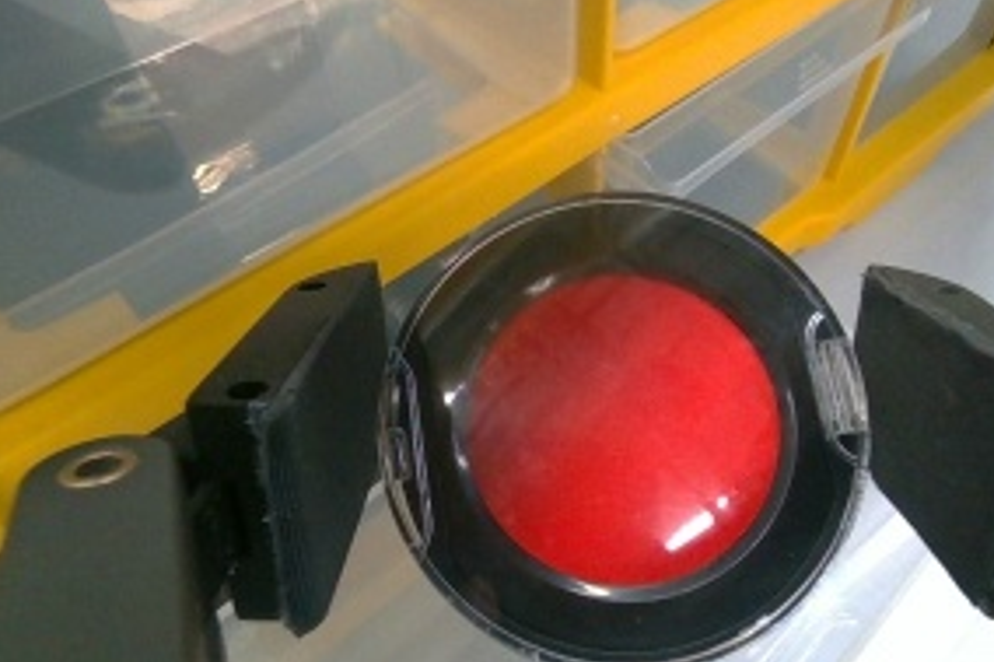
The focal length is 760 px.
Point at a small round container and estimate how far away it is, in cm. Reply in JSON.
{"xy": [624, 432], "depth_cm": 9.1}
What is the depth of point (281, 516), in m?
0.08
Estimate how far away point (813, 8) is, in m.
0.18
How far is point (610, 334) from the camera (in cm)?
9.3
